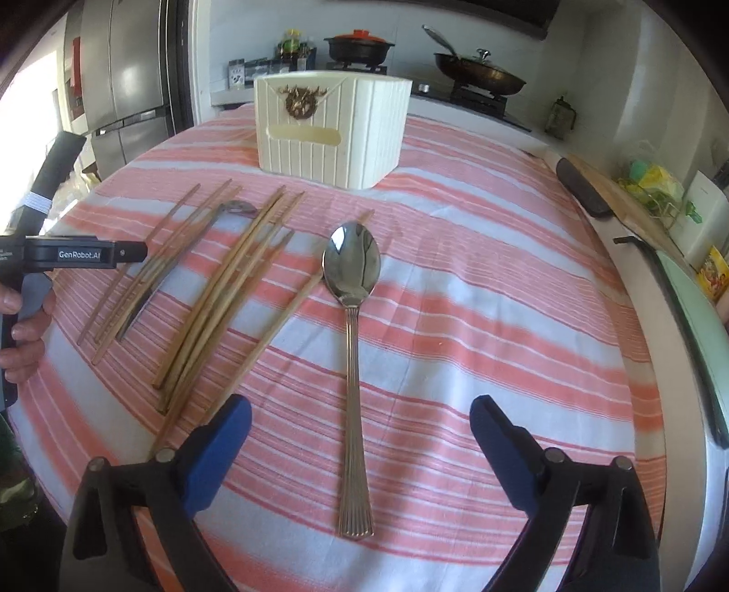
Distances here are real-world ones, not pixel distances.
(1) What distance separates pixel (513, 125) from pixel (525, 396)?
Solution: 785mm.
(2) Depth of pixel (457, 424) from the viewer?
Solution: 140mm.
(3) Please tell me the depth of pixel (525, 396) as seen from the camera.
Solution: 153mm.
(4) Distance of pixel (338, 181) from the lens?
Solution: 277mm.
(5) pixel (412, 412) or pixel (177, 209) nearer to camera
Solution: Pixel (412, 412).
